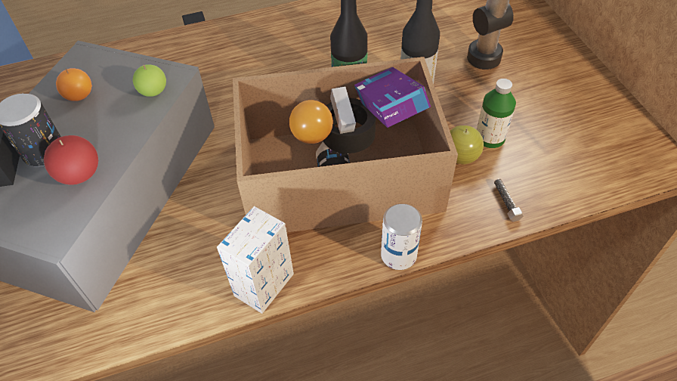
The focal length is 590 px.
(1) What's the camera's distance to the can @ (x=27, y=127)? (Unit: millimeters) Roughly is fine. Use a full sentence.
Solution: The camera depth at the can @ (x=27, y=127) is 958 mm.
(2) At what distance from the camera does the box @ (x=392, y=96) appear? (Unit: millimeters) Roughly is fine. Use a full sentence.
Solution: Looking through the camera, the box @ (x=392, y=96) is about 1028 mm away.
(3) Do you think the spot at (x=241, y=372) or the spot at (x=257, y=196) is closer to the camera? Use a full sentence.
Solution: Comparing the spot at (x=241, y=372) with the spot at (x=257, y=196), the nearer to the camera is the spot at (x=257, y=196).
